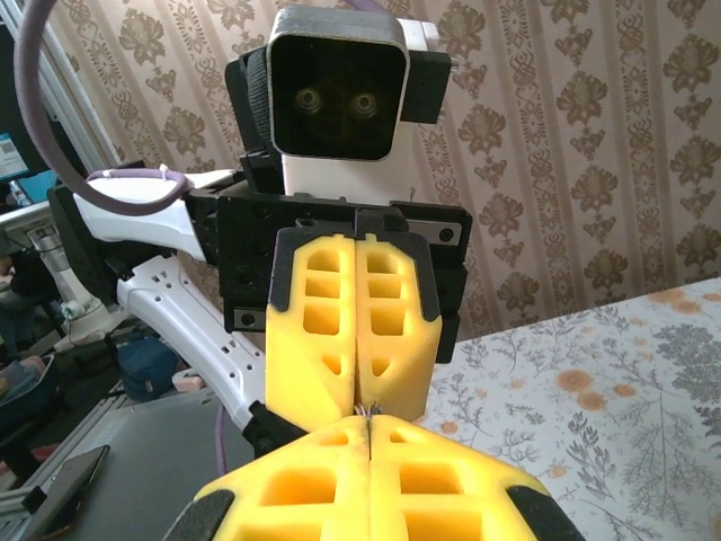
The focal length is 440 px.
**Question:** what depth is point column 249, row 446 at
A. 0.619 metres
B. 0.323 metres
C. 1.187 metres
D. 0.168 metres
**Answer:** A. 0.619 metres

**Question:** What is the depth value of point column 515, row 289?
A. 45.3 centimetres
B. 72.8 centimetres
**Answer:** B. 72.8 centimetres

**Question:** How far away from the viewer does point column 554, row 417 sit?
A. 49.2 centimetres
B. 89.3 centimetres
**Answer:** A. 49.2 centimetres

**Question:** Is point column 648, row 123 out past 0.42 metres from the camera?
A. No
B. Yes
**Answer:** B. Yes

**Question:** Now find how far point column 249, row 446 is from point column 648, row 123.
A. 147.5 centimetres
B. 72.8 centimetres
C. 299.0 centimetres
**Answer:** B. 72.8 centimetres

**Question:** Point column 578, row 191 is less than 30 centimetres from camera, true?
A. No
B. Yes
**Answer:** A. No

